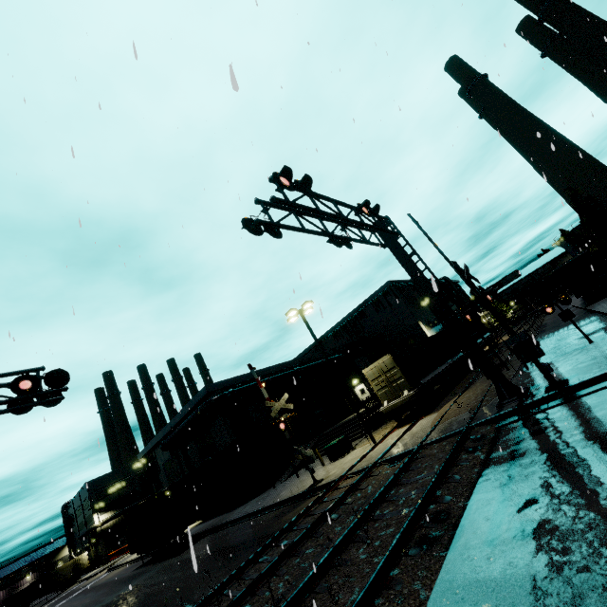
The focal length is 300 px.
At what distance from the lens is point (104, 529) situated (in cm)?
5900

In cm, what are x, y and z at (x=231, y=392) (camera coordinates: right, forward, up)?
(-698, 2958, -864)

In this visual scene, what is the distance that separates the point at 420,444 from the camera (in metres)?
12.0

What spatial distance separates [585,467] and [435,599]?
11.8 feet

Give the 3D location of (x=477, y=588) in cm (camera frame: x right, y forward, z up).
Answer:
(244, 426, -400)

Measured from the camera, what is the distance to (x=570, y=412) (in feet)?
26.5

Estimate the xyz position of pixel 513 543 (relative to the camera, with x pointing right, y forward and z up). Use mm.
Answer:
(3247, 4691, -3716)

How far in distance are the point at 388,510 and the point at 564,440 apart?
182 inches

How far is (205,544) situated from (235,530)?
9.84ft

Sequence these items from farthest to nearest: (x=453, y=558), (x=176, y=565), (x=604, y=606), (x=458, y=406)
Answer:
(x=176, y=565) > (x=458, y=406) > (x=453, y=558) > (x=604, y=606)

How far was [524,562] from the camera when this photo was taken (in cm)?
424

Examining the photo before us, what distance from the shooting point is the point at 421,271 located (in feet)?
42.4

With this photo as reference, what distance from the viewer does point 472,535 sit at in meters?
5.43

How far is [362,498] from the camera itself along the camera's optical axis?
10680 mm

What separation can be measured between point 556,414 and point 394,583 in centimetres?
658

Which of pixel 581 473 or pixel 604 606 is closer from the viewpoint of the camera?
pixel 604 606

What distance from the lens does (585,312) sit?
2550 centimetres

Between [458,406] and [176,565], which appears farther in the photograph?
[176,565]

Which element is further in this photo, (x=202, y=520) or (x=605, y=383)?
(x=202, y=520)

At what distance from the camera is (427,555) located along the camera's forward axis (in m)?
5.51

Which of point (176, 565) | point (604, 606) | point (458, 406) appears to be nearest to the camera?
point (604, 606)

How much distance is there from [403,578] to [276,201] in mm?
8084

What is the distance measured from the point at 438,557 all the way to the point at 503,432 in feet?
18.3
